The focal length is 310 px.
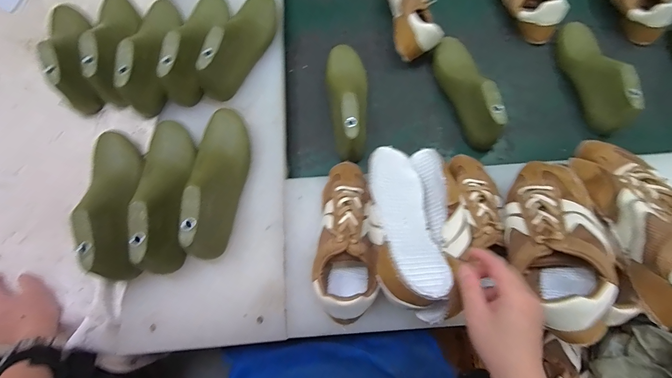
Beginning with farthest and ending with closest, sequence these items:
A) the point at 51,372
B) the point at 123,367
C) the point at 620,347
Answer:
the point at 620,347 → the point at 123,367 → the point at 51,372

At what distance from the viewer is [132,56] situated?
505 mm

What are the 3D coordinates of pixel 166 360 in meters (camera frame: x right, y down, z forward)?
(-0.441, 0.449, 0.813)

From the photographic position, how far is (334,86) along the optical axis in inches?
23.38

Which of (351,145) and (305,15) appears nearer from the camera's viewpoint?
(351,145)

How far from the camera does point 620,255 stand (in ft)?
1.36

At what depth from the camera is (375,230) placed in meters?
0.38

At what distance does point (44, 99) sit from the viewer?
567 mm

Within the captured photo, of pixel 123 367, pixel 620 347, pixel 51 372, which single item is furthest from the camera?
pixel 620 347

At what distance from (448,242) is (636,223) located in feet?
0.77

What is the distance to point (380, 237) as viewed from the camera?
37.5cm

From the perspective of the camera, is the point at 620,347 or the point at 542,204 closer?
the point at 542,204

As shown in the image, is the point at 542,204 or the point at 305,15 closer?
the point at 542,204

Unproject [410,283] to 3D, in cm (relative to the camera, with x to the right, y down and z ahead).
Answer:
(7.8, 10.0, 32.9)

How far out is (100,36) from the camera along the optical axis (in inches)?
20.88

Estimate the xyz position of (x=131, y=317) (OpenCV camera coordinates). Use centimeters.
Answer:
(-29.9, 18.8, 45.7)

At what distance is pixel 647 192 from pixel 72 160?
90.1cm

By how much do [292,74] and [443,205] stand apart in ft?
1.39

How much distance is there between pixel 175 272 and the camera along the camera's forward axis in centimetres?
47.0

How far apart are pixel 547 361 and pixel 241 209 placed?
677 millimetres

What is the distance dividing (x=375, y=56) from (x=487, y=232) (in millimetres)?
435

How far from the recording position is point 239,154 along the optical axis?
52.0 cm

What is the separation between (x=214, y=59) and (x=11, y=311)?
44.9 centimetres
